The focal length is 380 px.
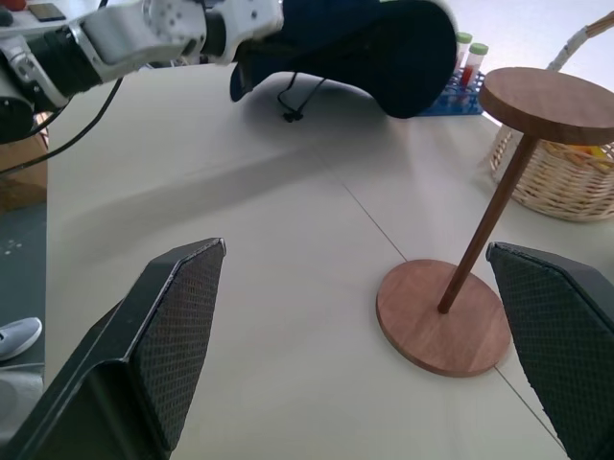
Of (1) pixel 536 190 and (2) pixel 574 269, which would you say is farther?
(1) pixel 536 190

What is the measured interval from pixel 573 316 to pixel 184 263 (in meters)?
0.076

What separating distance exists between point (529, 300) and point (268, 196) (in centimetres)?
44.4

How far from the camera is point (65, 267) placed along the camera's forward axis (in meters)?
0.411

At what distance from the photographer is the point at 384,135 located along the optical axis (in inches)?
25.57

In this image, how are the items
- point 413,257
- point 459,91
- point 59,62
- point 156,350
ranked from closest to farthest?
point 156,350 < point 59,62 < point 413,257 < point 459,91

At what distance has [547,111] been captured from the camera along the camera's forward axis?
22.2 cm

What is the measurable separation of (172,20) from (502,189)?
317 millimetres

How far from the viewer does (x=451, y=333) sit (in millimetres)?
367

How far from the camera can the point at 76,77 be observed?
0.338 metres

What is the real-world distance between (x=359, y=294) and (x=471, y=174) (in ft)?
1.022

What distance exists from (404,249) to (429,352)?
0.140m

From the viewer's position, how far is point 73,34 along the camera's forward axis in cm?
32.5

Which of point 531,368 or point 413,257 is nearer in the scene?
point 531,368

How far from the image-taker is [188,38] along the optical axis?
13.97 inches

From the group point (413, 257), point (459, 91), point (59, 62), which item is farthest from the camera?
point (459, 91)

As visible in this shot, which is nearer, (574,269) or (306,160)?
(574,269)

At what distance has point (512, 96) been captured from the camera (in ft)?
0.784

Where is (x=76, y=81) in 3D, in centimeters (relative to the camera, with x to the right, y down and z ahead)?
(-20.5, -13.4, 34.0)

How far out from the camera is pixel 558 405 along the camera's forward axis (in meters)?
0.073

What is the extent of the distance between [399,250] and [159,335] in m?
0.417

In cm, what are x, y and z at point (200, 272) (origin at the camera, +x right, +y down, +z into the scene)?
(-2.3, 1.0, 8.4)

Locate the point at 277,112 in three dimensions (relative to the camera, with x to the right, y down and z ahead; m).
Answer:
(-0.042, -0.206, 0.668)
